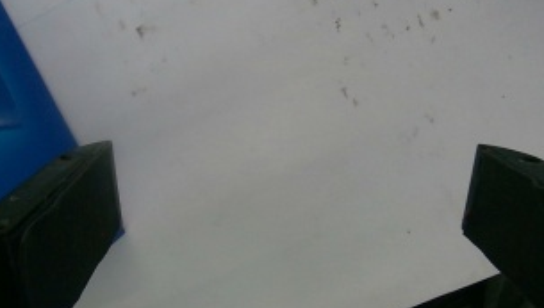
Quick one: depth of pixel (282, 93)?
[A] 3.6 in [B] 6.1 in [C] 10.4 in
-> C
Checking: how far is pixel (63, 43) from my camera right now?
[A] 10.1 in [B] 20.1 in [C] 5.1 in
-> A
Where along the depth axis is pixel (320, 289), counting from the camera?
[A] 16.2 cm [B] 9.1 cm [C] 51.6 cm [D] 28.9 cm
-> D
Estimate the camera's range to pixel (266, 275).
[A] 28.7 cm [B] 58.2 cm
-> A
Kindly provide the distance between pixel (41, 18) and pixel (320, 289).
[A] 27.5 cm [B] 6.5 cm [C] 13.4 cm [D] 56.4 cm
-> A
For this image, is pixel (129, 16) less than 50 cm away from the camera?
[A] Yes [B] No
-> A
